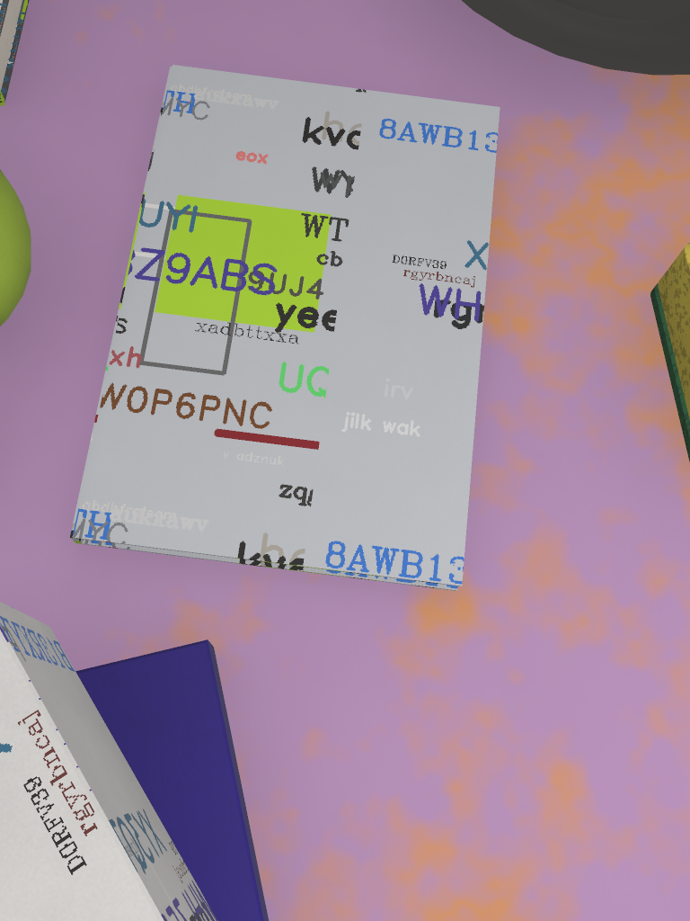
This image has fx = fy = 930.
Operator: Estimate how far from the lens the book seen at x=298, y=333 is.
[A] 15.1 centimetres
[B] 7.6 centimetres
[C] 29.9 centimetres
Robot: C
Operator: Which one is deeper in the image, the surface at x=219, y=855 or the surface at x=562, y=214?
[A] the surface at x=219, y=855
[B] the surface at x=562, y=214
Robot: B
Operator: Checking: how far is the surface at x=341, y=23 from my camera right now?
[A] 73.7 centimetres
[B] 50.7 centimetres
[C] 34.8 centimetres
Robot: C
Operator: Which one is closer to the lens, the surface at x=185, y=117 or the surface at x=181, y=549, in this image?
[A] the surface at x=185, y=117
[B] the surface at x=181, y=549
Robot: B
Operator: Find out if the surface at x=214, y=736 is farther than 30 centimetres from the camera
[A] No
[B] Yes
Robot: A
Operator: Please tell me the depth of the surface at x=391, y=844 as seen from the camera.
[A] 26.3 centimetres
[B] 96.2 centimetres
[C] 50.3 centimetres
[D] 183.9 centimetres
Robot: A
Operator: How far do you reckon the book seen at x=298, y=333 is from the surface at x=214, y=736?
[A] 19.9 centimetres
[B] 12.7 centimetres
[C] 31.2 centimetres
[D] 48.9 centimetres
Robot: B
